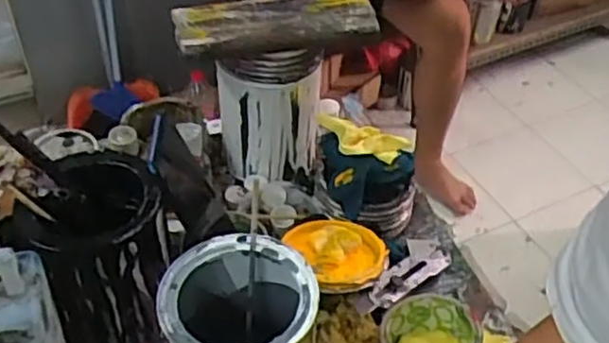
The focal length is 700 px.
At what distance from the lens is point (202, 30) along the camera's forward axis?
27.04 inches

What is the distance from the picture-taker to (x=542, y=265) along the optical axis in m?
1.793

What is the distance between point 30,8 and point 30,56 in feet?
0.516

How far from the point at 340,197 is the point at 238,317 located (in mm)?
180

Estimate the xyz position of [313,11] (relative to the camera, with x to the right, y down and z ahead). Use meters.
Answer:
(0.009, -0.161, 0.705)

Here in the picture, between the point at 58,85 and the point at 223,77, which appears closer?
the point at 223,77

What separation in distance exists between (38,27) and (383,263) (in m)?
1.740

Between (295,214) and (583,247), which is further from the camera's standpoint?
(295,214)

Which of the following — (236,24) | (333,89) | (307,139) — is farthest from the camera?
(333,89)

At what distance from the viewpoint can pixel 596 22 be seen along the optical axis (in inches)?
98.37

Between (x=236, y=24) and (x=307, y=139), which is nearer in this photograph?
(x=236, y=24)

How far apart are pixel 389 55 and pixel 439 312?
157.5 cm

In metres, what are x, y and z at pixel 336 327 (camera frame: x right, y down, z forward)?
(0.028, 0.136, 0.611)

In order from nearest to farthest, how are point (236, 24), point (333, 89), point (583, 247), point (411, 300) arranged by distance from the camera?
point (583, 247), point (411, 300), point (236, 24), point (333, 89)

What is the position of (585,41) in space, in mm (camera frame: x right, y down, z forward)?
(1017, -472, 2488)

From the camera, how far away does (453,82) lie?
5.873 feet

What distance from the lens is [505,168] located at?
2.124 meters

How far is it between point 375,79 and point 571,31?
0.823 meters

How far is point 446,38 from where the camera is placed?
173.8cm

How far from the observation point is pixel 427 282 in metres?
0.681

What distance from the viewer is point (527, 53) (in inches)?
92.00

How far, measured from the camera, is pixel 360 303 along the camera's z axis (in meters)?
0.632

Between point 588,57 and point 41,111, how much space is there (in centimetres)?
189.2
